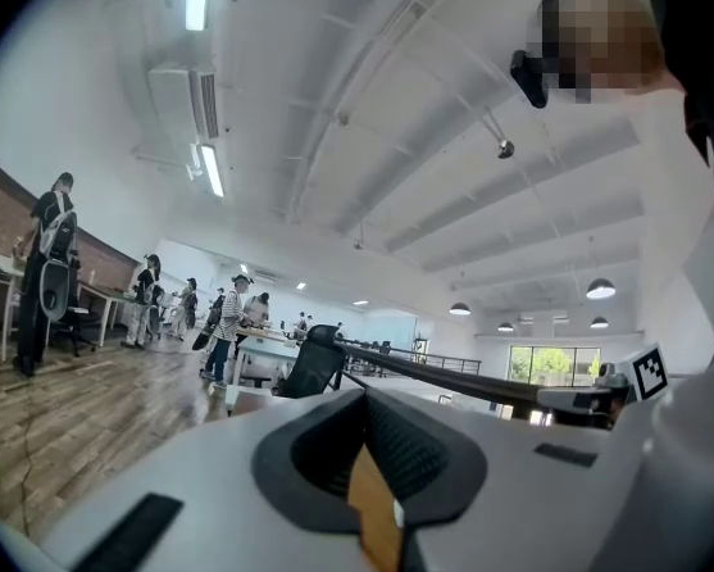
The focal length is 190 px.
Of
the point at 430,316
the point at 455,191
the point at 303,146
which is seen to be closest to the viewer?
the point at 303,146

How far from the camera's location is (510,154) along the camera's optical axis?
1282 millimetres

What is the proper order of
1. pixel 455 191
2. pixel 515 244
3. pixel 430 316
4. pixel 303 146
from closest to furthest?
pixel 303 146 → pixel 455 191 → pixel 515 244 → pixel 430 316

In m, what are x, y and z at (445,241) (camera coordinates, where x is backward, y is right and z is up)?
(-4.328, 2.109, 1.074)

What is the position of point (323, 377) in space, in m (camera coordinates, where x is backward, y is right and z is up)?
(-1.228, -0.230, -0.627)

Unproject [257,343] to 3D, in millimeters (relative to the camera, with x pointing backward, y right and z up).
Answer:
(-2180, -1241, -699)

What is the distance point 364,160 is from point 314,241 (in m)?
2.292

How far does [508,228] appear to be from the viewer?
130.82 inches

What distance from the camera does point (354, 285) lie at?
4850 mm

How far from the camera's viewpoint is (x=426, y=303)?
5607 millimetres

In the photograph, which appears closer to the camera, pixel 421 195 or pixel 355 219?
pixel 421 195

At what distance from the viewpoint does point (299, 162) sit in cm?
272.1

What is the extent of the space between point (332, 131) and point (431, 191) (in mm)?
1911

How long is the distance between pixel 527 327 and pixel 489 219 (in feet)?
13.196

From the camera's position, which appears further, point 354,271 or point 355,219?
point 354,271

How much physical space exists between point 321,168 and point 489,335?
22.022 ft

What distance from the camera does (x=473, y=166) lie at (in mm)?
2389

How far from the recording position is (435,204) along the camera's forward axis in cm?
341.2

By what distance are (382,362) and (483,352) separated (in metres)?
6.267

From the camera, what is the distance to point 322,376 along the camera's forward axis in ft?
4.068

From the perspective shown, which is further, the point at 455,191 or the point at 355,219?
the point at 355,219

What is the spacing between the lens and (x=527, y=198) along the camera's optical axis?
248.9cm

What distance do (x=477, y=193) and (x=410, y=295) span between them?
3.231 metres
